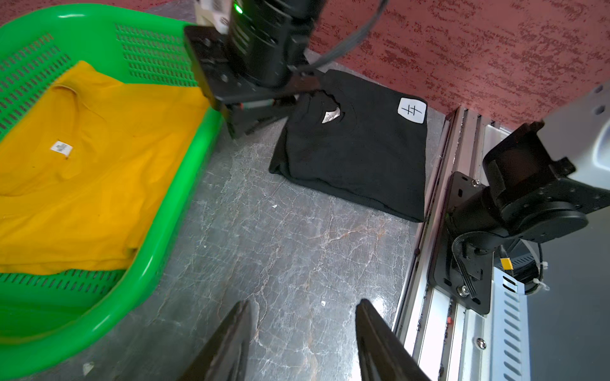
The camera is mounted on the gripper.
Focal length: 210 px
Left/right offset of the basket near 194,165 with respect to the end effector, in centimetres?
10 left
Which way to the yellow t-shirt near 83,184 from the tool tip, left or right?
left
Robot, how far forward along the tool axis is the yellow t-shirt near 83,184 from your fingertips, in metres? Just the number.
0.16
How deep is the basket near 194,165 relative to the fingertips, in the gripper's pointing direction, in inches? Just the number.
5
